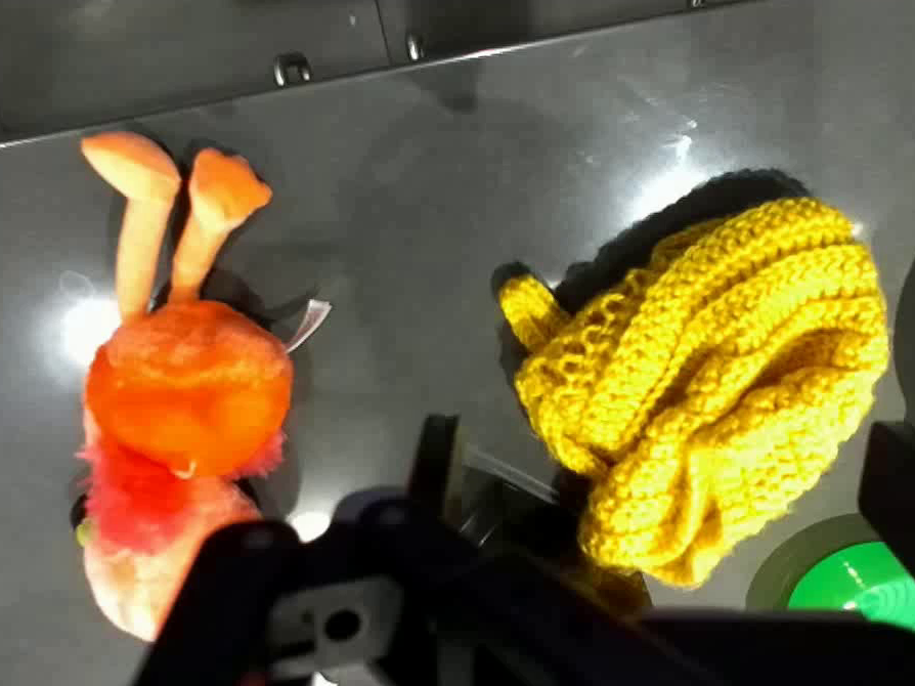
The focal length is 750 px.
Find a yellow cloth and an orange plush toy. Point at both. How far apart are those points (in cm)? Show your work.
Yellow cloth: pixel (697, 385), depth ≈ 32.9 cm
Orange plush toy: pixel (187, 382), depth ≈ 29.1 cm
Offset in the image plane ≈ 20.6 cm
Depth offset = 32.9 − 29.1 = 3.8 cm
Straight-line distance = √(offset in the image plane² + depth offset²) = √(20.6² + 3.8²) = 20.9 cm
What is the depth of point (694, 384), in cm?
33.0
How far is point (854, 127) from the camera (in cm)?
34.6
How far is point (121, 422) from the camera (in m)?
0.294
